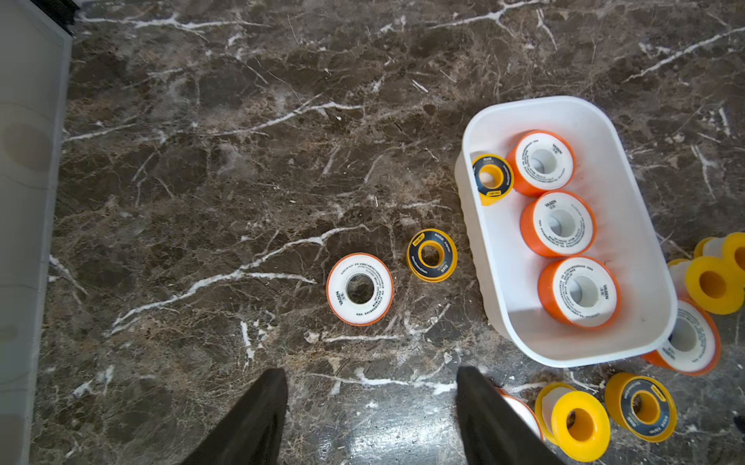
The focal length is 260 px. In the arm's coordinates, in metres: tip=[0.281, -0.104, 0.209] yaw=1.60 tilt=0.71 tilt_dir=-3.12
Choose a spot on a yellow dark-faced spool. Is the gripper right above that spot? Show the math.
Yellow dark-faced spool: pixel (653, 422)
Where the gripper would land: (368, 326)
Offset right in the picture ≈ 0.286 m
Offset up in the picture ≈ -0.085 m
Picture right, in the arm's axes = (cos(yaw), sin(yaw)) = (cos(1.60), sin(1.60)) = (-0.029, 1.000)
Picture up, in the arm's axes = (-sin(yaw), cos(yaw)) = (-1.000, -0.029)
Move = offset right × picture right + offset up × picture up = 0.286 × (-0.029, 1.000) + (-0.085) × (-1.000, -0.029) = (0.077, 0.288) m
Goal = tip + move = (0.281, -0.104) + (0.077, 0.288) = (0.358, 0.184) m
Length of the move = √(0.077² + 0.288²) = 0.298 m
Lined up (within 0.02 m)? 0.298 ≥ 0.02, so no
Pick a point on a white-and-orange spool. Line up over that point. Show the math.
White-and-orange spool: pixel (541, 157)
Where the gripper would land: (368, 326)
Offset right in the picture ≈ 0.208 m
Offset up in the picture ≈ 0.182 m
Picture right, in the arm's axes = (cos(yaw), sin(yaw)) = (cos(1.60), sin(1.60)) = (-0.029, 1.000)
Picture up, in the arm's axes = (-sin(yaw), cos(yaw)) = (-1.000, -0.029)
Move = offset right × picture right + offset up × picture up = 0.208 × (-0.029, 1.000) + 0.182 × (-1.000, -0.029) = (-0.188, 0.203) m
Goal = tip + move = (0.281, -0.104) + (-0.188, 0.203) = (0.093, 0.099) m
Length of the move = √((-0.188)² + 0.203²) = 0.277 m
Lined up to begin with (within 0.02 m)? 0.277 ≥ 0.02, so no
